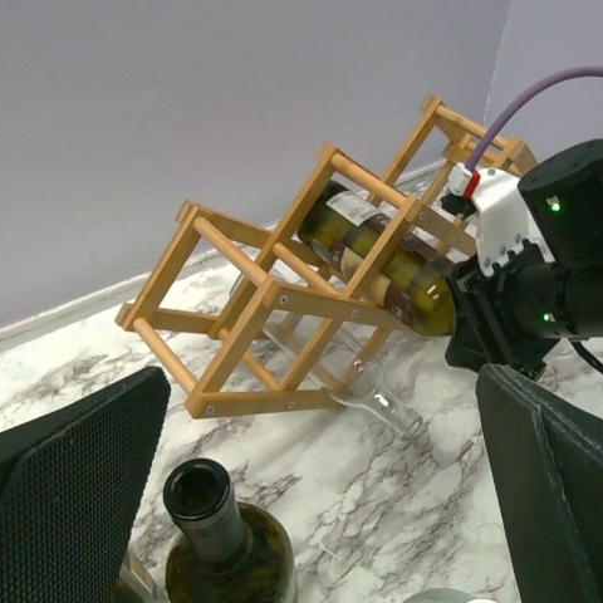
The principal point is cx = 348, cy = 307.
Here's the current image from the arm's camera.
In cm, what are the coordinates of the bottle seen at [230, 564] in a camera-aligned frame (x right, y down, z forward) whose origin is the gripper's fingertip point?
(-5.3, 11.3, 12.9)
